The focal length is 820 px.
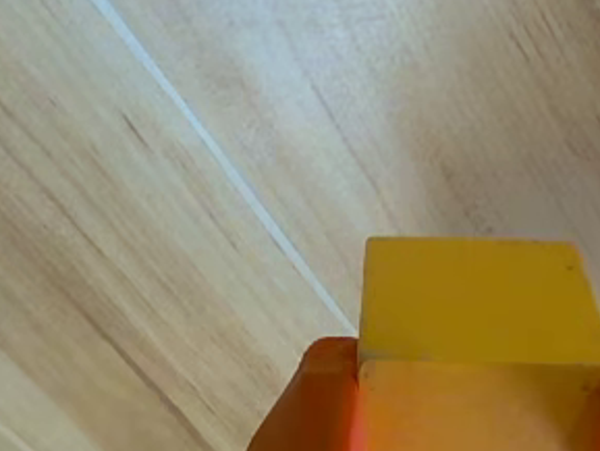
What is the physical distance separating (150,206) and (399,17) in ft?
0.259

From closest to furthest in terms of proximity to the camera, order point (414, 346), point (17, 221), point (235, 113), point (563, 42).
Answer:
1. point (414, 346)
2. point (563, 42)
3. point (235, 113)
4. point (17, 221)

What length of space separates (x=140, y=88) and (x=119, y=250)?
0.044 m

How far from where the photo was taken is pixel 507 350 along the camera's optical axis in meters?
0.117

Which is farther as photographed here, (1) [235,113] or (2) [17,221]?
(2) [17,221]

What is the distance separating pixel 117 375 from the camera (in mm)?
241

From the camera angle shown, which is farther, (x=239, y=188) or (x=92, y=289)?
(x=92, y=289)

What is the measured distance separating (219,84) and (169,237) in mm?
44

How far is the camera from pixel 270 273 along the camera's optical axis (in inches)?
8.59

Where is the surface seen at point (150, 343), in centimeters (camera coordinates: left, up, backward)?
(4.1, -3.3, -23.5)

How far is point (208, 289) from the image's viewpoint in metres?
0.224

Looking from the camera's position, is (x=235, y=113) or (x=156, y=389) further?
(x=156, y=389)

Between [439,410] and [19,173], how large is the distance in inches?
5.48

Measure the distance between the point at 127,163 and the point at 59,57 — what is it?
0.092 feet

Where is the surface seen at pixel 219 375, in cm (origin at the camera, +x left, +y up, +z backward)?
(2.2, -4.3, -23.5)

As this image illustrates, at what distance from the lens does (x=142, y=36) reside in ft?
0.653

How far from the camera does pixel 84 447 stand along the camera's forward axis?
0.255 meters

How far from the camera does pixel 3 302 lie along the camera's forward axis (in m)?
0.237

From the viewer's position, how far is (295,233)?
0.696ft

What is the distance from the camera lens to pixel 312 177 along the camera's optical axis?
20.5 cm

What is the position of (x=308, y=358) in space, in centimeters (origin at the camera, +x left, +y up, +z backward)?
(-0.1, -2.1, -12.8)

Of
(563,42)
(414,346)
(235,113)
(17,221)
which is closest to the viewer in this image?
(414,346)

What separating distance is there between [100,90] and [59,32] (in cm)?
1.5
